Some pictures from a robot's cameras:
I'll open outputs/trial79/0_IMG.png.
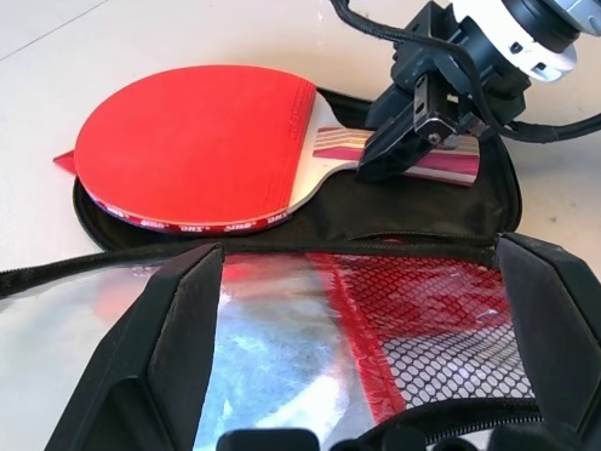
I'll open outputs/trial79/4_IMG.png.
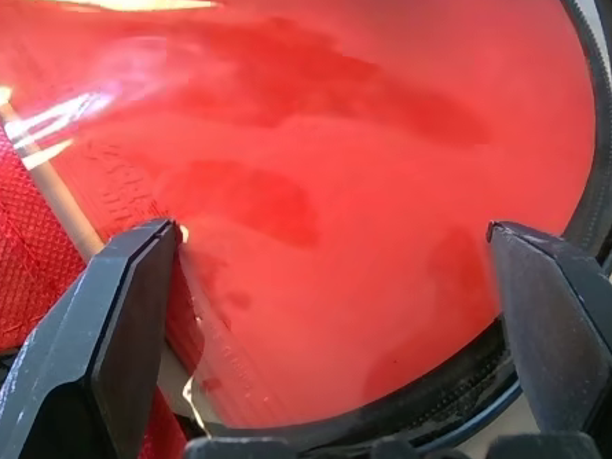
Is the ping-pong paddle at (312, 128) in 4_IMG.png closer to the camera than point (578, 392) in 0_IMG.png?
No.
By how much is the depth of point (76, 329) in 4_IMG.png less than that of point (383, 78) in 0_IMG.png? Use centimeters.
27.6 cm.
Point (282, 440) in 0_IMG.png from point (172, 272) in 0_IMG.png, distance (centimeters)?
5.2 cm.
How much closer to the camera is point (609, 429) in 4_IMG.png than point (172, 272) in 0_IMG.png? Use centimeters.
2.3 cm.
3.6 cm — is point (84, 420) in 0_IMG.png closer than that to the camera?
No.
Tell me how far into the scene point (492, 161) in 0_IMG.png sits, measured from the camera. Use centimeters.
29.3 cm.
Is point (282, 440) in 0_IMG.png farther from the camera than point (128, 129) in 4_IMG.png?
No.
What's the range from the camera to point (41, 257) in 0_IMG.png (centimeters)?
26.6 cm.
